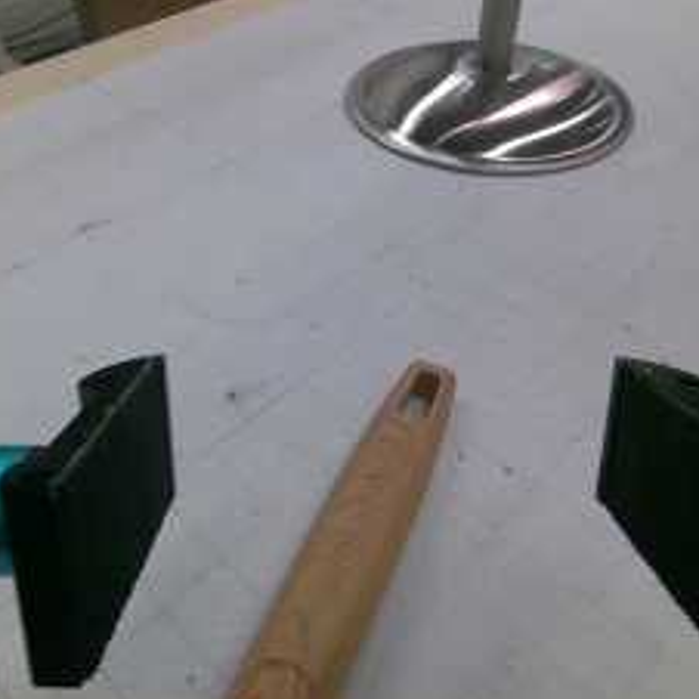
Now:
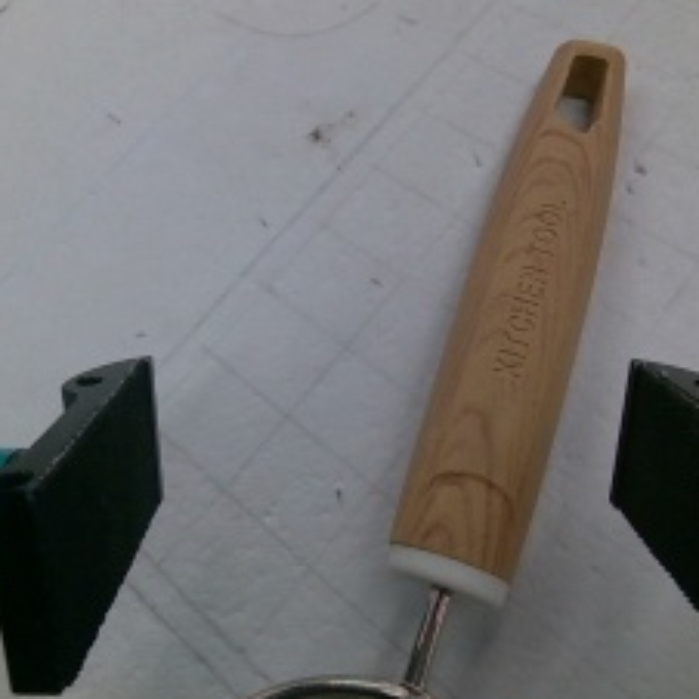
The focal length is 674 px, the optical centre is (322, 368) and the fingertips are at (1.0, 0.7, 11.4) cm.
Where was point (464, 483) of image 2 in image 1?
[281, 668]
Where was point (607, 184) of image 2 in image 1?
[429, 462]
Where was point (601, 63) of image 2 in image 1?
[435, 378]
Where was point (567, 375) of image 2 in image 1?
[378, 599]
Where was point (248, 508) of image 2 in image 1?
[114, 683]
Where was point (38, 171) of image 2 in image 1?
[12, 387]
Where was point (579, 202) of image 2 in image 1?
[403, 472]
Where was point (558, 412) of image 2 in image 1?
[366, 629]
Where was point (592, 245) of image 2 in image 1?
[409, 504]
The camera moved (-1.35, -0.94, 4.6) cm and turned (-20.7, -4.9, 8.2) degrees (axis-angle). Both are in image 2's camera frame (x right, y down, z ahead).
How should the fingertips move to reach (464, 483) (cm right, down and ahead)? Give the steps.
In image 1: (281, 668)
Lens distortion: small
Without the rotation = (281, 668) rotated by (20.7, 4.9, -8.2) degrees = (363, 406)
Parallax in x = 363 − 464 = -101 px
Pixels from centre = 363 − 322 = 41 px
Depth = (focal length × move right − pixels from centre × move ahead) ÷ parallax = (674 × (-1.35) − 41 × 4.6) ÷ (-101) = (-909.9 − 188.6) ÷ (-101) = -1098.5 ÷ (-101) = 10.9 cm
Right of the camera = (x − centre x) × depth ÷ focal length = (464 − 322) × 10.9 ÷ 674 = 2.3 cm
Down from the camera = (y − centre y) × depth ÷ focal length = (483 − 368) × 10.9 ÷ 674 = 1.9 cm
Offset = (right, down, depth) − fingertips = (2.3, 1.9, 10.9) − (1.0, 0.7, 11.4) = (1.3, 1.2, -0.5) cm
Between the fingers? yes
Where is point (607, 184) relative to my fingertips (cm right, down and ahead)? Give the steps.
In image 1: (429, 462)
Lens distortion: small
Without the rotation = (429, 462) rotated by (20.7, 4.9, -8.2) degrees = (487, 194)
Parallax in x = 487 − 607 = -120 px
Pixels from centre = 487 − 322 = 165 px
Depth = (focal length × move right − pixels from centre × move ahead) ÷ parallax = (674 × (-1.35) − 165 × 4.6) ÷ (-120) = (-909.9 − 759) ÷ (-120) = -1668.9 ÷ (-120) = 13.9 cm
Right of the camera = (x − centre x) × depth ÷ focal length = (607 − 322) × 13.9 ÷ 674 = 5.9 cm
Down from the camera = (y − centre y) × depth ÷ focal length = (184 − 368) × 13.9 ÷ 674 = -3.8 cm
Offset = (right, down, depth) − fingertips = (5.9, -3.8, 13.9) − (1.0, 0.7, 11.4) = (4.9, -4.5, 2.5) cm
Between the fingers? no
